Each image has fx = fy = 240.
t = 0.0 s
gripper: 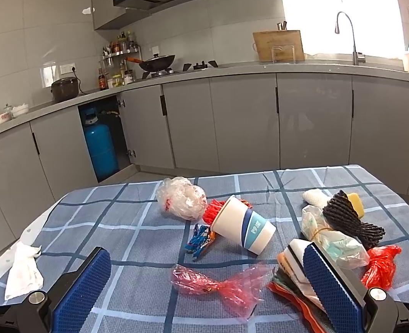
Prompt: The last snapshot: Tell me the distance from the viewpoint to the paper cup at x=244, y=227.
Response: 0.34 metres

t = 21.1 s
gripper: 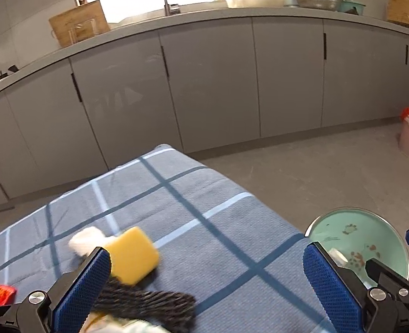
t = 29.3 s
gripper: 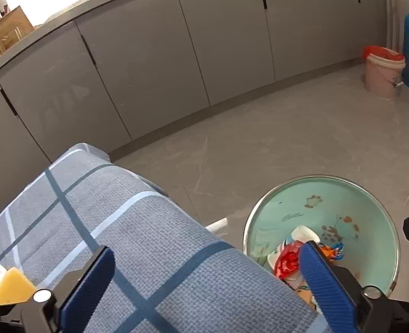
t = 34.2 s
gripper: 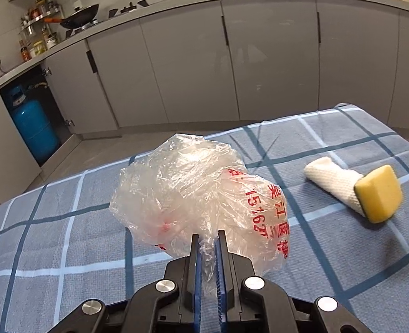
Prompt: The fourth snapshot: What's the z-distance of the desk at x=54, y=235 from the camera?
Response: 0.31 metres

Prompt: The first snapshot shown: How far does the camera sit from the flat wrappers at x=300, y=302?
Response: 0.24 metres

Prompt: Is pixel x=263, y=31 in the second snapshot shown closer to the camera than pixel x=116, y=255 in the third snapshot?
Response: no

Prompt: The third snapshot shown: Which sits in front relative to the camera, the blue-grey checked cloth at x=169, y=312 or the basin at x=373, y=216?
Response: the blue-grey checked cloth

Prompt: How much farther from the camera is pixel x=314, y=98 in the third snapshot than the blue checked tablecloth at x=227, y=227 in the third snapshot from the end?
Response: 0.90 metres

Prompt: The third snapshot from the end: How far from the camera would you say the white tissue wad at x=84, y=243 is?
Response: 0.27 metres

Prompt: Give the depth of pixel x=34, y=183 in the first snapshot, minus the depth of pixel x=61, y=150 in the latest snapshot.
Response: -0.32 metres

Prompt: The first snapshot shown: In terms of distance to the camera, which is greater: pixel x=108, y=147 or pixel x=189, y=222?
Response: pixel x=108, y=147

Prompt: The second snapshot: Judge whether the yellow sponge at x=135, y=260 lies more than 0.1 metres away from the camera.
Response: yes

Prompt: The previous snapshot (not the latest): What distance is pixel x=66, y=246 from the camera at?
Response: 0.22 metres

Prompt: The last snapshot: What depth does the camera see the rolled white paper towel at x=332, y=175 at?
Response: 0.27 metres

